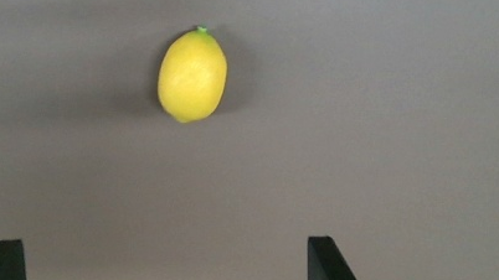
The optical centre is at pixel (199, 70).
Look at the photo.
Determine the 3D coordinates of the lemon in the camera frame, defined as x right, y forward, z up, and express them in cm.
Answer:
(-0.7, 42.7, -0.9)
